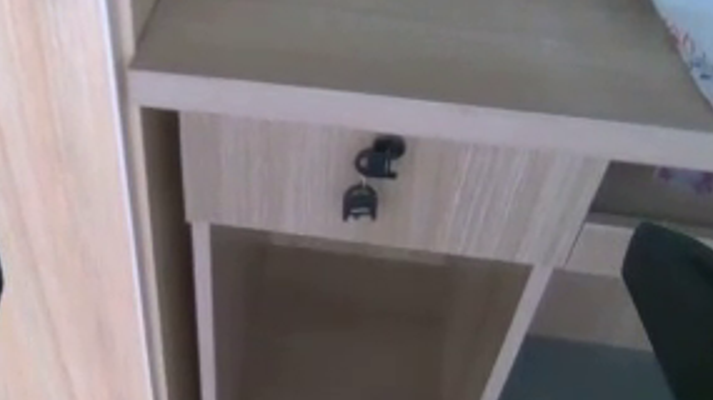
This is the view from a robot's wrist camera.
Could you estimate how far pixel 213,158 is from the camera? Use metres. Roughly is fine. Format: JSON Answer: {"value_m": 0.59}
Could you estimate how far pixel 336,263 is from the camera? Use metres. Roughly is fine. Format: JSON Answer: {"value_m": 1.18}
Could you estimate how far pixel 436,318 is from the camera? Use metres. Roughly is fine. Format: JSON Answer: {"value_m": 1.13}
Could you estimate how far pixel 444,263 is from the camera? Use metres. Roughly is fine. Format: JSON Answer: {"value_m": 1.21}
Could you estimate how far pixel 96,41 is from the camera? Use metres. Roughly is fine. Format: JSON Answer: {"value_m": 0.51}
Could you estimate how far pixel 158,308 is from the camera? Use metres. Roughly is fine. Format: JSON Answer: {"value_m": 0.70}
